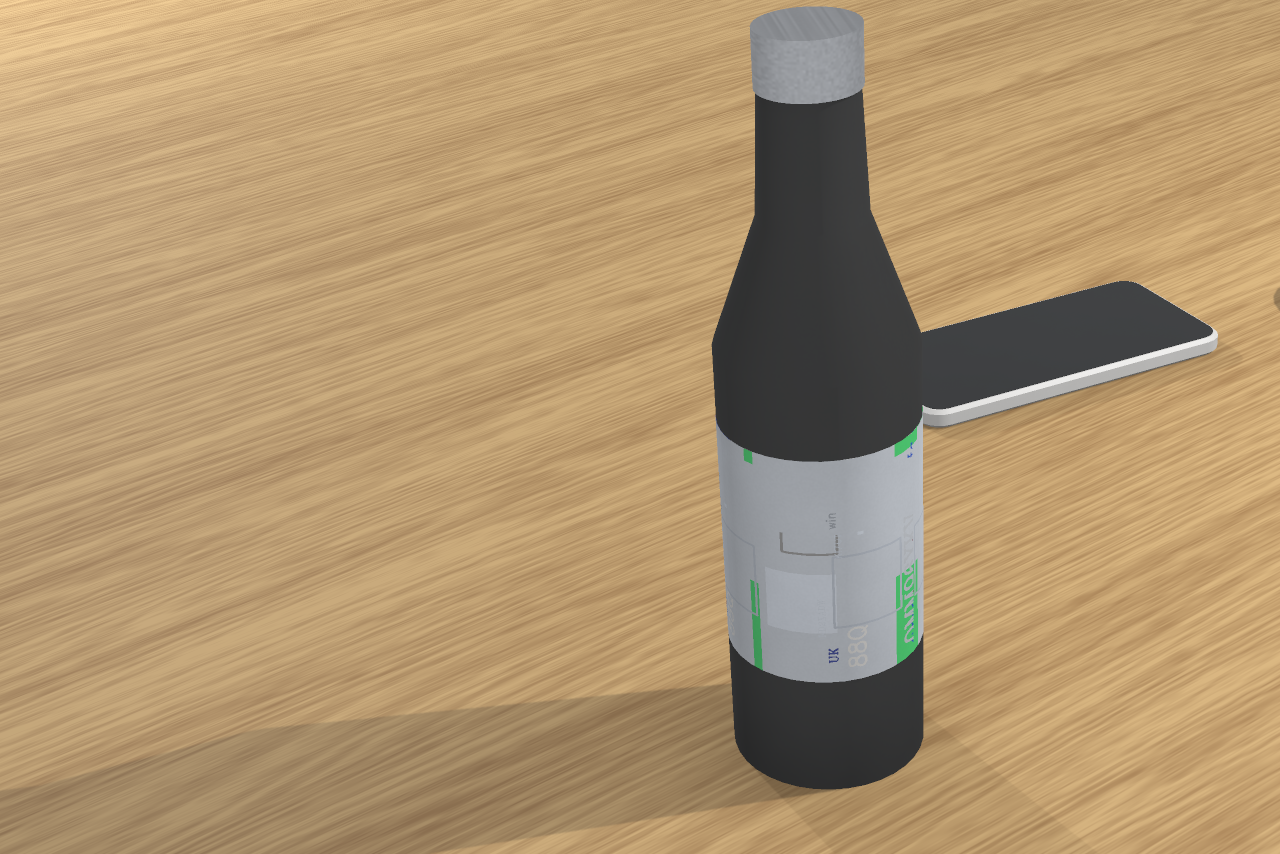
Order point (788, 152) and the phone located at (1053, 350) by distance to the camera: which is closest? Point (788, 152).
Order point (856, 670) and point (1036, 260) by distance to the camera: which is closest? Point (856, 670).
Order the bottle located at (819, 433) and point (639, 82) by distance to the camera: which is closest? The bottle located at (819, 433).
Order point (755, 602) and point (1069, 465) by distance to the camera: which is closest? Point (755, 602).
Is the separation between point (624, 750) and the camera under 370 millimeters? No.
